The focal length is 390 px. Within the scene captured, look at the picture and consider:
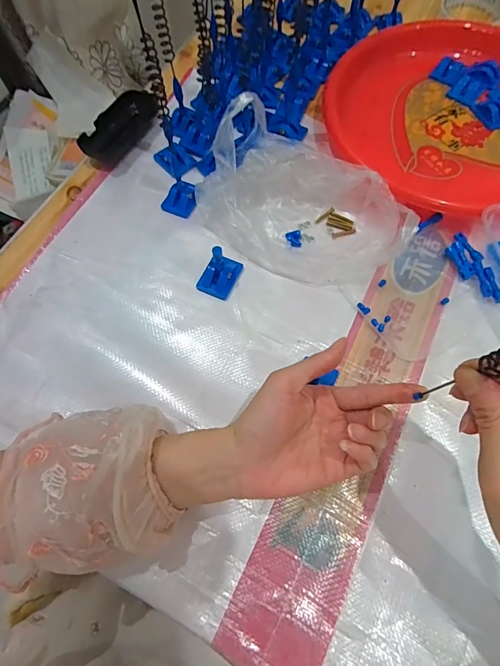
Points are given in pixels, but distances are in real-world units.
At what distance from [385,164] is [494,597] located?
1.377 ft

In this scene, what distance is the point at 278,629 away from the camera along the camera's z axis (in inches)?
11.04

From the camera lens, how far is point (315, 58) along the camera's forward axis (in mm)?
518

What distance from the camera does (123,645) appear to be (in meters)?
0.36

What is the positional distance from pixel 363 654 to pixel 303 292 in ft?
0.96

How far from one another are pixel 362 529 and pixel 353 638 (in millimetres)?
71

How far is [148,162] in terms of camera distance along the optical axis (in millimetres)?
468

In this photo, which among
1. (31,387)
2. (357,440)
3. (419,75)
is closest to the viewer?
(357,440)

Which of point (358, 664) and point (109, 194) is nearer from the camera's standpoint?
point (358, 664)

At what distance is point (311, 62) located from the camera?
1.695 ft

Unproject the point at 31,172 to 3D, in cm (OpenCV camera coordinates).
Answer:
(-59.6, -43.9, 106.0)

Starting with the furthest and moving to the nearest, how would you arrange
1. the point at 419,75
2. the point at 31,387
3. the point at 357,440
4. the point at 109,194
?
1. the point at 419,75
2. the point at 109,194
3. the point at 31,387
4. the point at 357,440

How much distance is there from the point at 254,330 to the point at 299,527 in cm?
17.5

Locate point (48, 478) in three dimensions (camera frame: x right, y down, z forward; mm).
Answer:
(-130, 94, 249)

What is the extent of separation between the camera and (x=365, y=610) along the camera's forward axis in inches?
11.18

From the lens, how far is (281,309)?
38.5cm

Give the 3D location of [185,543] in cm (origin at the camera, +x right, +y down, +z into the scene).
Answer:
(-5.1, 16.5, 30.5)

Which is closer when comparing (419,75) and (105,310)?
(105,310)

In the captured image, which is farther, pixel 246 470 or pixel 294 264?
pixel 294 264

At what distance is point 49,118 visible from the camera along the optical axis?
1.08m

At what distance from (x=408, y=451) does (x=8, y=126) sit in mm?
1243

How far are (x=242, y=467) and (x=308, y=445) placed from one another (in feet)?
0.18

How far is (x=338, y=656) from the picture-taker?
10.73 inches
